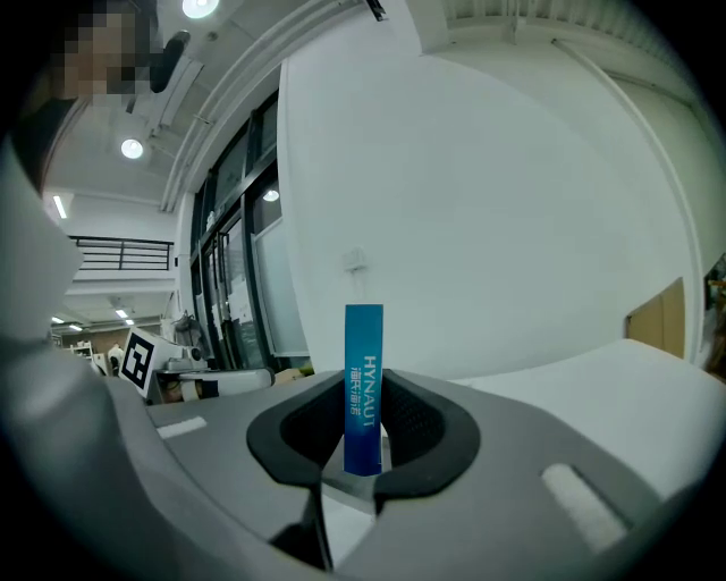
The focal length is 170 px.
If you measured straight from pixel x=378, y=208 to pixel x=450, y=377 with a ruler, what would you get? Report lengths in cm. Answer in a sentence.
Measured in 3D, the distance from pixel x=378, y=208 to pixel x=450, y=377 is 72.1cm.
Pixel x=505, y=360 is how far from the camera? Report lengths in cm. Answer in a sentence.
In this image, the depth of pixel x=505, y=360 is roughly 47.6cm.
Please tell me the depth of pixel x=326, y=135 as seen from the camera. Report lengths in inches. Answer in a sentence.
Relative to the camera, pixel x=326, y=135 sits at a depth of 30.5in.
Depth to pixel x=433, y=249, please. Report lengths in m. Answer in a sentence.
The estimated depth of pixel x=433, y=249 from the camera is 0.580m.
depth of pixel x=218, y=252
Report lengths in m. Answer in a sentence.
The range from the camera to pixel x=218, y=252 is 1.819m.
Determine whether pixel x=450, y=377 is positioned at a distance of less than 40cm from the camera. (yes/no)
No.
